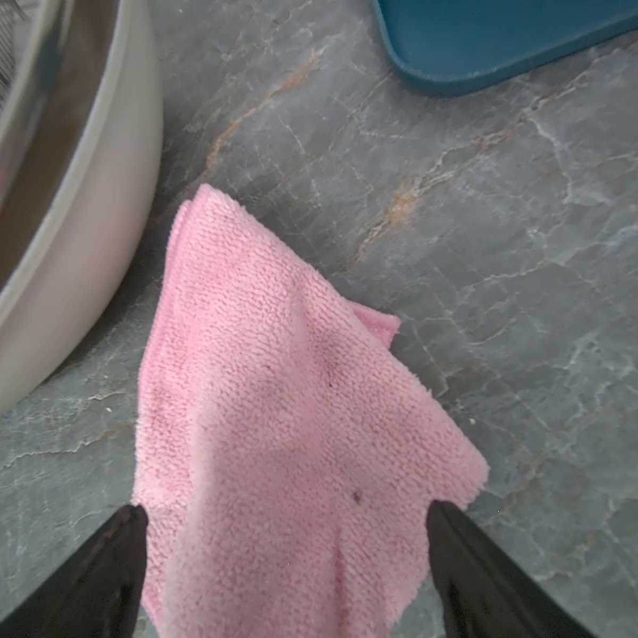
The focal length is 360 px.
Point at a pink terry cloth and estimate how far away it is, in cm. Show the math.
Pixel: (299, 446)
Edges: (139, 411), (443, 411)
Size in pixels = 443 − 139 = 304 px
Real size ≈ 11.7 cm
Distance from the camera = focal length × real size / size in pixels = 360 × 11.7 / 304 = 13.9 cm
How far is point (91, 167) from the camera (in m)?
0.112
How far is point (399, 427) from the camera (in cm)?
12.5
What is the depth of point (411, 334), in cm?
14.7
